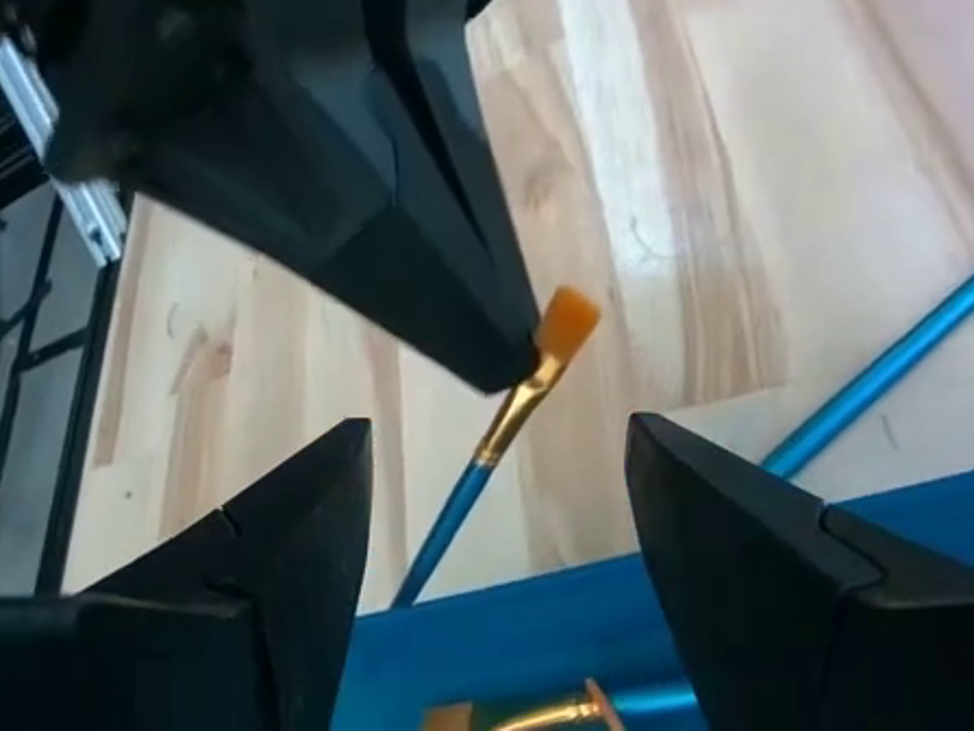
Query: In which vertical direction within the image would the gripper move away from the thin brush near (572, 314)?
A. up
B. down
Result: B
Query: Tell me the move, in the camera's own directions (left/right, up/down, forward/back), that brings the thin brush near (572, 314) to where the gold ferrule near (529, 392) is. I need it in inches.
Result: left 0.2 in, down 0.5 in, forward 0.4 in
